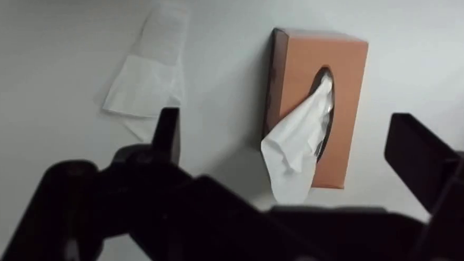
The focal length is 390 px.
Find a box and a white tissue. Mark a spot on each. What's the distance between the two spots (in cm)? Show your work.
Box: at (308, 51), depth ≈ 54.5 cm
White tissue: at (146, 90), depth ≈ 67.5 cm
Gap in the image plane ≈ 25.7 cm
Depth gap = 67.5 - 54.5 = 13.0 cm
Distance = sqrt(gap in the image plane^2 + depth gap^2) = sqrt(25.7^2 + 13.0^2) = 28.8 cm
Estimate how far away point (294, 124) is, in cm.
49.0
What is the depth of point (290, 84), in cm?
55.7
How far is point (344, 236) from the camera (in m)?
0.087
